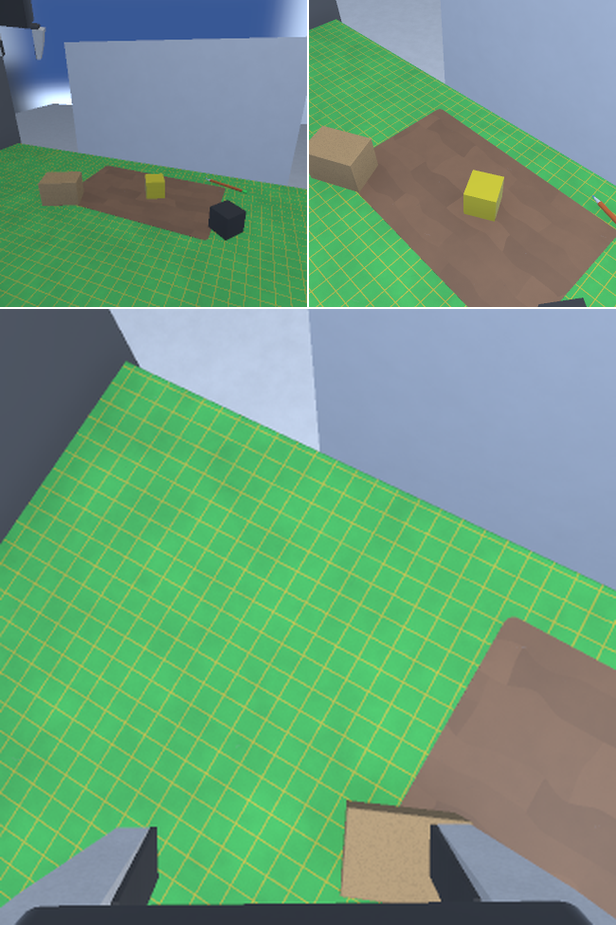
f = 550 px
Measured from the camera, the closer of pixel 325,547 and the box seen at 389,852 is the box seen at 389,852.
Pixel 422,315 has a depth from the camera of 77.5 centimeters.
The depth gap between pixel 227,881 and the farther pixel 13,540 is 8.0 centimeters.
Pixel 20,373 is at a depth of 42.6 centimeters.
The estimated depth of pixel 311,568 from the camera is 46.5 centimeters.
